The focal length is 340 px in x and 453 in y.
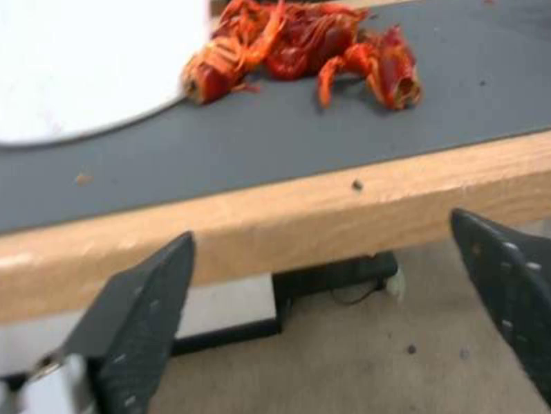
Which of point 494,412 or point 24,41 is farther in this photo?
point 494,412

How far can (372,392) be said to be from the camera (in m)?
0.909

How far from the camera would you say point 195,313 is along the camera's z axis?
3.426 feet

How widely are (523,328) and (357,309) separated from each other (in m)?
1.066

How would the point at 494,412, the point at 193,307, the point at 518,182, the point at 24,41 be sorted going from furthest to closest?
the point at 193,307 → the point at 494,412 → the point at 24,41 → the point at 518,182

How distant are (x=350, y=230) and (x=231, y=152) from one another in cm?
7.8

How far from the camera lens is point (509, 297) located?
92 mm

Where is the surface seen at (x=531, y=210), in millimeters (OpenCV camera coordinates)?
(119, 1, 150)

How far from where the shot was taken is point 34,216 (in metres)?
0.167

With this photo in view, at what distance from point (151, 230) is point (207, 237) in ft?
0.082

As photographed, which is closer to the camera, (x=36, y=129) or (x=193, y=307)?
(x=36, y=129)

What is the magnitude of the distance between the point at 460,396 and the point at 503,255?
0.955m

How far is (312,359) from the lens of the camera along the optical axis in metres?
1.005

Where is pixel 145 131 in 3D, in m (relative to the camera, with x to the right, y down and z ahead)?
(-0.087, -0.037, 0.231)

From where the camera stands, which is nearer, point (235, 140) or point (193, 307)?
point (235, 140)

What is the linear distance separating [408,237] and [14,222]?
0.609ft

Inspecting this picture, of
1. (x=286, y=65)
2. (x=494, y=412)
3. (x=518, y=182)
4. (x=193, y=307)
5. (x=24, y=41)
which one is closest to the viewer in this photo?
(x=518, y=182)

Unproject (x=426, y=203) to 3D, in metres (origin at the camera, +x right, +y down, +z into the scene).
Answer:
(0.066, -0.001, 0.145)

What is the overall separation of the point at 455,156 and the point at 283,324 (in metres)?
1.001

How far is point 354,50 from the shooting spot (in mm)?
222

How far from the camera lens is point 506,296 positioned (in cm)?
9.3

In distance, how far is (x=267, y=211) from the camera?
0.483 ft

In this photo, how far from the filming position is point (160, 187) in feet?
0.567
